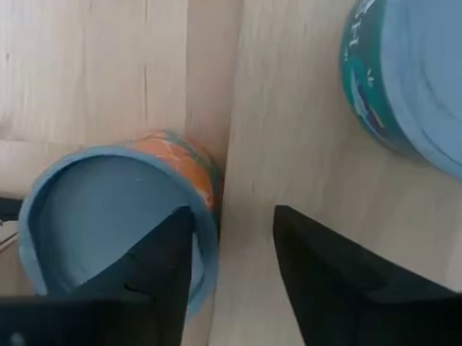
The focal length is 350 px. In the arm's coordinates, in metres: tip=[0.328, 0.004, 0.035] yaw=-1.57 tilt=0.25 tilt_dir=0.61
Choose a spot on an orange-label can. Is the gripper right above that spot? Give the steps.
Orange-label can: pixel (116, 224)
Spot straight below the gripper: (237, 223)
Gap right in the picture ≈ -0.038 m
Gap up in the picture ≈ -0.001 m
Picture right, in the arm's axes = (cos(yaw), sin(yaw)) = (cos(-1.57), sin(-1.57)) = (0.001, -1.000)
Picture up, in the arm's axes = (-sin(yaw), cos(yaw)) = (1.000, 0.001)
Move = gap right × picture right + gap up × picture up = -0.038 × (0.001, -1.000) + (-0.001) × (1.000, 0.001) = (-0.001, 0.038) m
Goal = tip + move = (0.328, 0.004) + (-0.001, 0.038) = (0.327, 0.042) m
Length of the move = √((-0.001)² + 0.038²) = 0.038 m
Lined up (within 0.02 m)? 0.038 ≥ 0.02, so no
